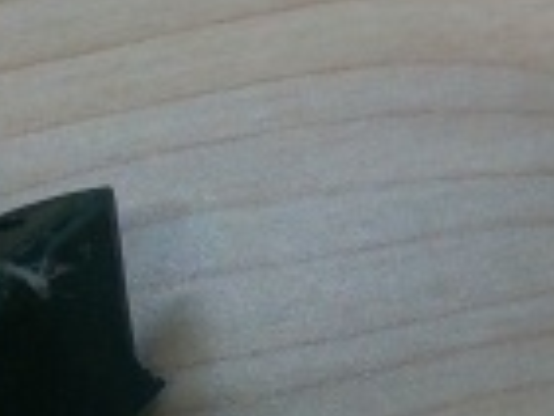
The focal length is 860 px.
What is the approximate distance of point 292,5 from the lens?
0.399 feet

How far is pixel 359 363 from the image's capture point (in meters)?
0.099

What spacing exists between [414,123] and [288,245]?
0.075ft

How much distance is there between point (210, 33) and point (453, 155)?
3.9 centimetres

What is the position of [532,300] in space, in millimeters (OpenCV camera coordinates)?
(30, 11, 97)

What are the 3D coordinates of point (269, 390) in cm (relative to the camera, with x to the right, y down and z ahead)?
(0.0, 2.1, 10.0)

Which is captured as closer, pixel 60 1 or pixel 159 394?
pixel 159 394

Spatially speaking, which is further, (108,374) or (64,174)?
(64,174)

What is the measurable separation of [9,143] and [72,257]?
45 millimetres

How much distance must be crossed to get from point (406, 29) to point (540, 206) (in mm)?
32

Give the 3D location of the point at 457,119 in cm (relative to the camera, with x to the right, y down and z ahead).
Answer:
(2.4, -1.2, 10.9)

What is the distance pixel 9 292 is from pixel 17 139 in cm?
5.2

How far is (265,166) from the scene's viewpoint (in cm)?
11.2

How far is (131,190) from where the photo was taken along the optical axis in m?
0.114

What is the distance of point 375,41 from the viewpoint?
0.117m

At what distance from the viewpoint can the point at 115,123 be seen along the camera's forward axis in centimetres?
11.9

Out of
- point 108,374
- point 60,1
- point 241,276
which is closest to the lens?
point 108,374

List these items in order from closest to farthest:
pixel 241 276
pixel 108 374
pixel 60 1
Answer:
pixel 108 374
pixel 241 276
pixel 60 1

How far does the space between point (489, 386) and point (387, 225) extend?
0.077ft

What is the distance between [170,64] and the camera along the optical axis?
0.121 meters

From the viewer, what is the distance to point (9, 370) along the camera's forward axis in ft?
0.236

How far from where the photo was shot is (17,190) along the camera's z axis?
4.61 inches
